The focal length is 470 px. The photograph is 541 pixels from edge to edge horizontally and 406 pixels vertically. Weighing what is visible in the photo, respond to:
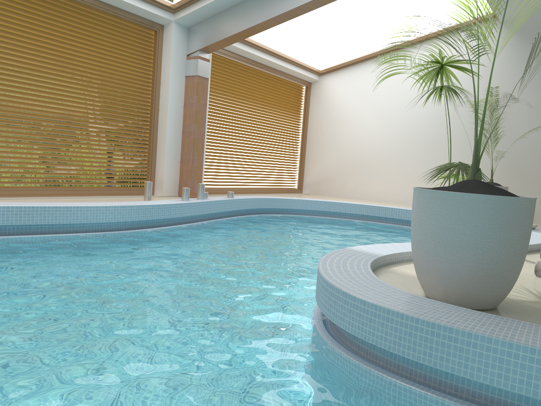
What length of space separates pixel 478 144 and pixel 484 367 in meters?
1.30

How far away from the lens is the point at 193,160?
27.8ft

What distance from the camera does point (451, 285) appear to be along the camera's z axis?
255cm

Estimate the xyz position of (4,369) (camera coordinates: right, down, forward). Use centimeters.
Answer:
(-116, 72, 204)

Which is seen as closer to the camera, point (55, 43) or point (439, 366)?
point (439, 366)

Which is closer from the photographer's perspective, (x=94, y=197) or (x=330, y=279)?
(x=330, y=279)

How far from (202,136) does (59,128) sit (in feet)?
8.07

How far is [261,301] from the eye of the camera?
333 centimetres

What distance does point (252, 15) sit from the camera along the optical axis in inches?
301

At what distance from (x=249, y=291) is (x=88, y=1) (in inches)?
222

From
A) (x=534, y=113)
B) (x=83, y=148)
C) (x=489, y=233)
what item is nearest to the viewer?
(x=489, y=233)

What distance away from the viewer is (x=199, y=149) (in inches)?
337

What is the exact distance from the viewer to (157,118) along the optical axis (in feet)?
27.4

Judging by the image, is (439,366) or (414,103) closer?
(439,366)

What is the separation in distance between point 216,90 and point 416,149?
16.1ft

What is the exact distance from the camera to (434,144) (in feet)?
35.8

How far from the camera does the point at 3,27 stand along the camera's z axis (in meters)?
6.30

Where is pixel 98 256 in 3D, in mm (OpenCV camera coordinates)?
(-1605, 499, 4359)

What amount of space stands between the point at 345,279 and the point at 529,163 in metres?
8.77

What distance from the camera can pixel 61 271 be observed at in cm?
371

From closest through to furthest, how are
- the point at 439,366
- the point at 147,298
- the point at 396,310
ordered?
the point at 439,366
the point at 396,310
the point at 147,298

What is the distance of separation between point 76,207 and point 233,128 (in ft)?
18.3

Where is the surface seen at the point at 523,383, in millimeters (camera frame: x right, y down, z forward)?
(1015, 724, 1880)
